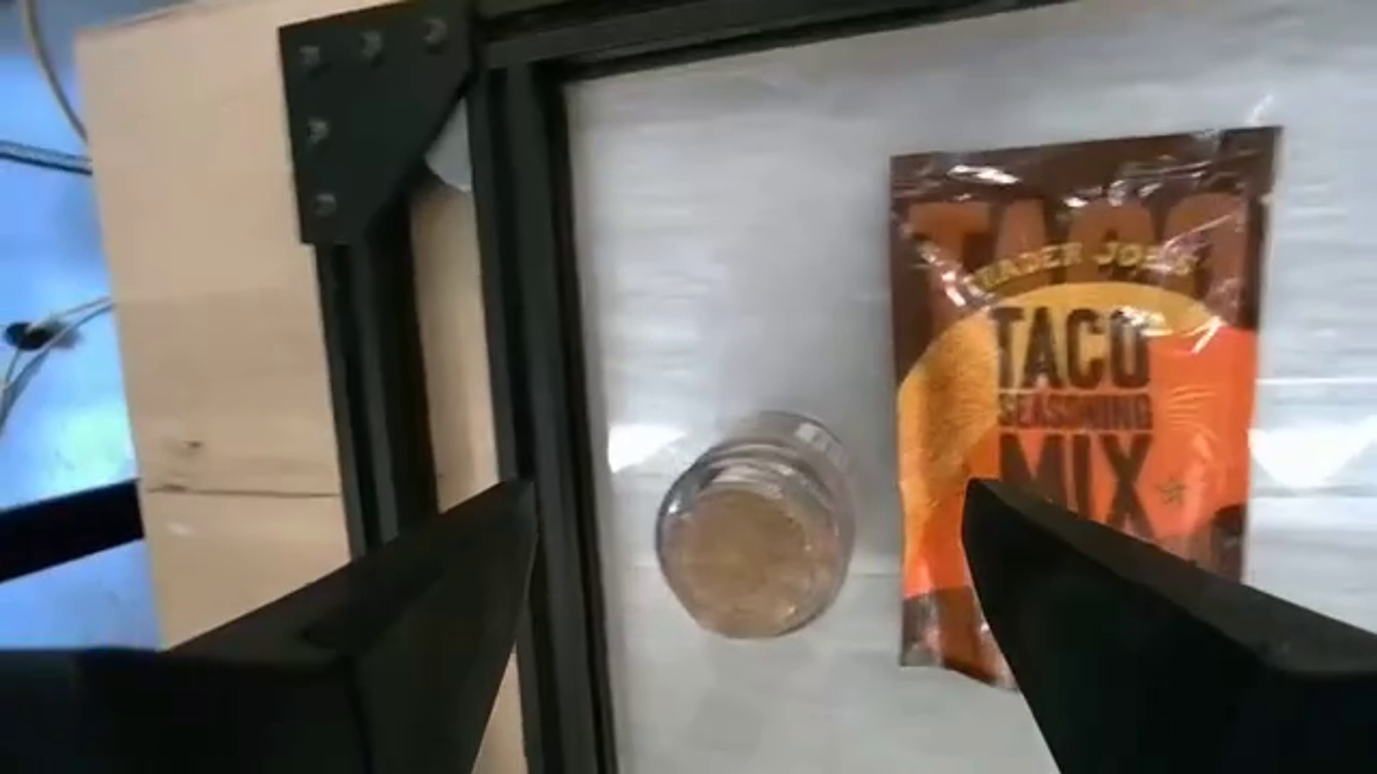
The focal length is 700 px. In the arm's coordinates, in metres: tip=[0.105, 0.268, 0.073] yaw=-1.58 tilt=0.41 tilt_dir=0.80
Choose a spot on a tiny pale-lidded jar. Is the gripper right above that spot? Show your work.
Tiny pale-lidded jar: at (751, 527)
Going straight down, the gripper lands at: (792, 475)
Gap right in the picture ≈ -0.006 m
Gap up in the picture ≈ -0.009 m
Picture right, in the arm's axes = (cos(yaw), sin(yaw)) = (cos(-1.58), sin(-1.58)) = (-0.009, -1.000)
Picture up, in the arm's axes = (-sin(yaw), cos(yaw)) = (1.000, -0.009)
Move = gap right × picture right + gap up × picture up = -0.006 × (-0.009, -1.000) + (-0.009) × (1.000, -0.009) = (-0.009, 0.006) m
New position = tip + move = (0.105, 0.268) + (-0.009, 0.006) = (0.096, 0.274) m
Length of the move = √((-0.009)² + 0.006²) = 0.011 m
Lined up (within 0.02 m)? 0.011 < 0.02, so yes
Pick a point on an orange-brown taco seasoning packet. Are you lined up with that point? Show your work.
Orange-brown taco seasoning packet: at (1087, 388)
Going straight down, the gripper lands at: (792, 475)
Gap right in the picture ≈ 0.062 m
Gap up in the picture ≈ 0.017 m
Picture right, in the arm's axes = (cos(yaw), sin(yaw)) = (cos(-1.58), sin(-1.58)) = (-0.009, -1.000)
Picture up, in the arm's axes = (-sin(yaw), cos(yaw)) = (1.000, -0.009)
Move = gap right × picture right + gap up × picture up = 0.062 × (-0.009, -1.000) + 0.017 × (1.000, -0.009) = (0.016, -0.062) m
New position = tip + move = (0.105, 0.268) + (0.016, -0.062) = (0.121, 0.206) m
Length of the move = √(0.016² + (-0.062)²) = 0.064 m
Lined up (within 0.02 m)? 0.064 ≥ 0.02, so no
